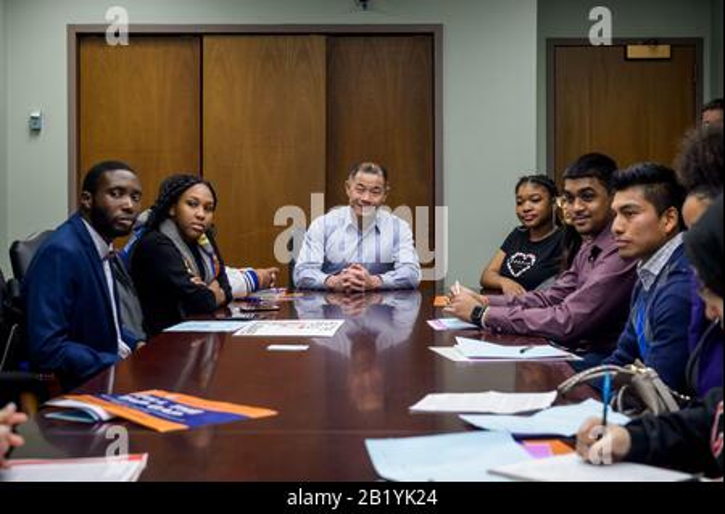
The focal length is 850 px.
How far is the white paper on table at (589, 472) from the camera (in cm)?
116.0
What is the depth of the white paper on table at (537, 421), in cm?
147.7
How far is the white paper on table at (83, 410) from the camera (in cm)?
150.2
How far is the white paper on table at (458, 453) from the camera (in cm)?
127.0
